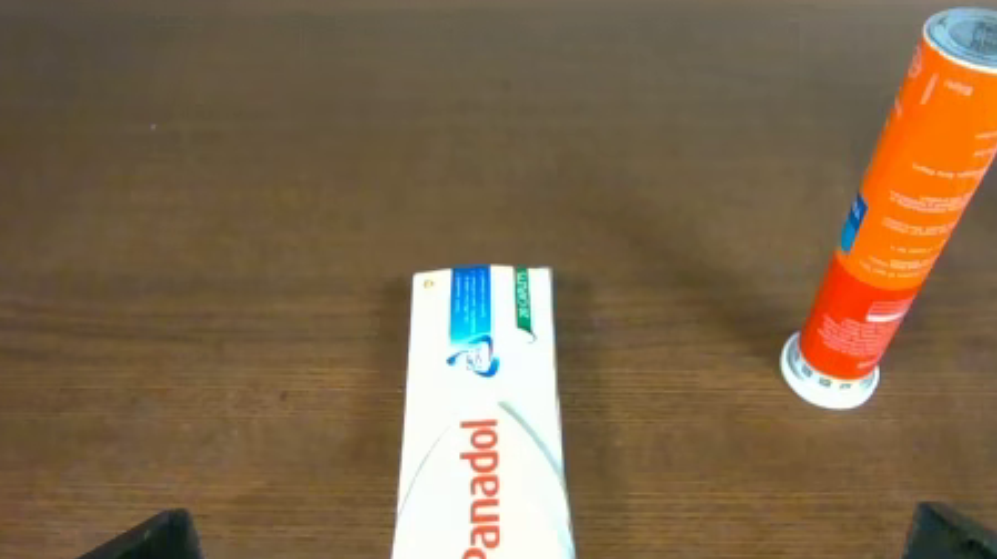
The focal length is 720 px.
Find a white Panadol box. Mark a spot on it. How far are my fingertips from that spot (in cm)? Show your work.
Where the fingertips would meet: pixel (552, 547), depth ≈ 9.5 cm
White Panadol box: pixel (485, 555), depth ≈ 19.8 cm
Forward = object depth - fingertip depth = 19.8 - 9.5 = 10.3 cm
Right of the fingertips ≈ -2.0 cm
Down from the fingertips ≈ 3.9 cm
Distance = √(forward² + right² + down²) = √(10.3² + (-2.0)² + 3.9²) = 11.2 cm
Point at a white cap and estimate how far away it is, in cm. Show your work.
Location: (836, 393)
Edge pixels: (781, 357), (868, 396)
Size in pixels = √((868 - 781)² + (396 - 357)²) = 95 px
True size ≈ 3.3 cm
Depth = focal length · true size / size in pixels = 720 · 3.3 / 95 = 25.0 cm
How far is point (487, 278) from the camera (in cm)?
26.4
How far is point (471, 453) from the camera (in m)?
0.217
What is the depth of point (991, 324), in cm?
28.5
